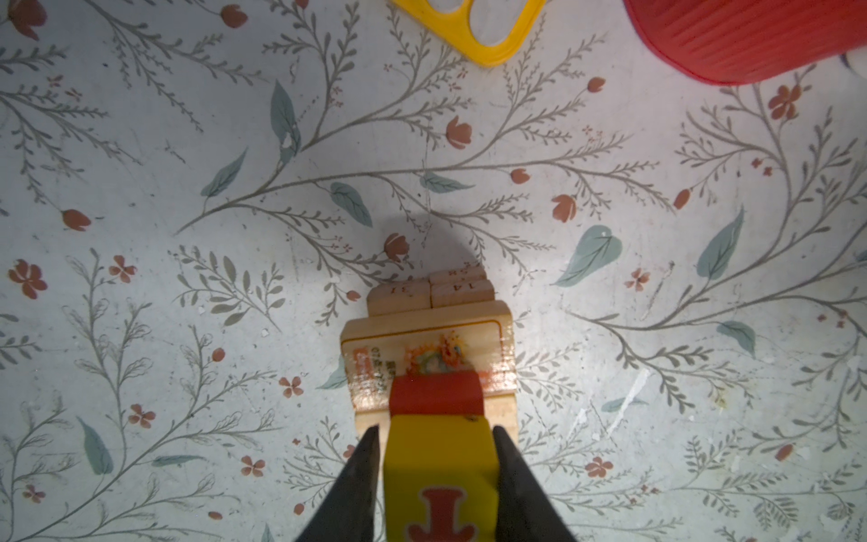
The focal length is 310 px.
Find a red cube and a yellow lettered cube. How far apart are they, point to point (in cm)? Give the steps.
Red cube: pixel (436, 396), depth ≈ 9.3 cm
Yellow lettered cube: pixel (440, 473), depth ≈ 7.3 cm
Offset in the image plane ≈ 1.0 cm
Depth offset = 9.3 − 7.3 = 2.0 cm
Total distance = √(offset in the image plane² + depth offset²) = √(1.0² + 2.0²) = 2.2 cm
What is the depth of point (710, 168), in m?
0.133
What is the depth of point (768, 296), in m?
0.147
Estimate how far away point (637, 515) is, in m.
0.179
